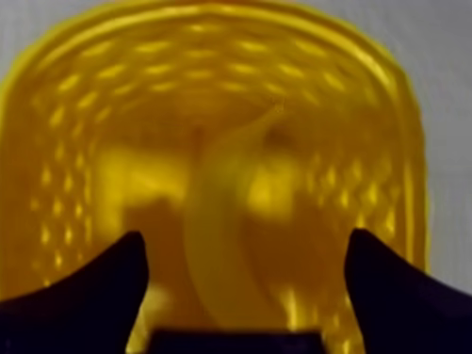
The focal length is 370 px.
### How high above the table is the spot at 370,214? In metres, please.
0.066 m.

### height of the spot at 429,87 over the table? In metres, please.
0.000 m.

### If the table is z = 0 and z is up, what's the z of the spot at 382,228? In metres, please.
0.074 m.

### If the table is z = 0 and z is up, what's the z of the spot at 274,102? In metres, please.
0.026 m.

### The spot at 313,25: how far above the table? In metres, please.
0.097 m.

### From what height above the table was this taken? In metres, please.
0.236 m.

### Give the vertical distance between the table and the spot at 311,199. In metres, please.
0.021 m.

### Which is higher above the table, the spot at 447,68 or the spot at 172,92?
The spot at 172,92.

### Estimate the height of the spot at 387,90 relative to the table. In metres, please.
0.094 m.

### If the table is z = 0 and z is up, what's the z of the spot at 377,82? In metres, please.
0.091 m.

